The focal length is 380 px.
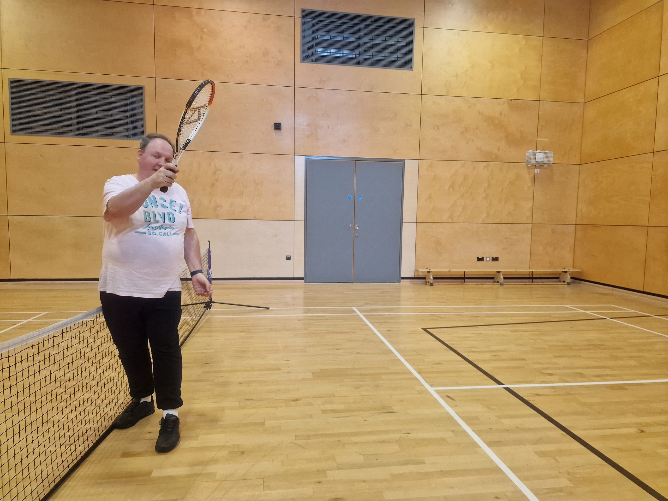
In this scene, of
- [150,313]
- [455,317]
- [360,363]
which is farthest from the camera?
[455,317]

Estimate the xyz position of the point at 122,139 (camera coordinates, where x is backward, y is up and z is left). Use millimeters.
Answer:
(-7914, 2299, 4390)

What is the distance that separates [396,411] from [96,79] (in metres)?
8.58

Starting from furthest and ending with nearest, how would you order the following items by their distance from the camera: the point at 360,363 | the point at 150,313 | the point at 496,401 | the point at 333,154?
the point at 333,154, the point at 360,363, the point at 496,401, the point at 150,313

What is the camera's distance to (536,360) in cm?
413

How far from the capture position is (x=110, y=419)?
9.18 feet

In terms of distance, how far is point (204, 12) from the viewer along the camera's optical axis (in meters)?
7.95

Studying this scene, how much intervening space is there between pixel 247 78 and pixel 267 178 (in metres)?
2.15

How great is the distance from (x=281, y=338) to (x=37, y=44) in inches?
311

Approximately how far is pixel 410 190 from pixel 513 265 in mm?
3180

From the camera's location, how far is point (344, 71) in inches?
332

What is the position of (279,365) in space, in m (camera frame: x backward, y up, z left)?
(-3.87, -1.17, 0.55)

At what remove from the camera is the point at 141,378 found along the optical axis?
2.69 m

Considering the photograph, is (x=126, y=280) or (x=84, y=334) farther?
(x=84, y=334)

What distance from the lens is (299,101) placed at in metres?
8.36

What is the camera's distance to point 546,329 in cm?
530

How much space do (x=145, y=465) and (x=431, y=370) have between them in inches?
102

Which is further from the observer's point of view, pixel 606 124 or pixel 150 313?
pixel 606 124

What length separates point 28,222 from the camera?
778 centimetres

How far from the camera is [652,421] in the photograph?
2.90 metres

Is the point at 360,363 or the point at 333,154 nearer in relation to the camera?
the point at 360,363

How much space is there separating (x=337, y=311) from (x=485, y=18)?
7689 mm

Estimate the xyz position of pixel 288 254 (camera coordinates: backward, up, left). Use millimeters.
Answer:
(-8656, -98, 1040)
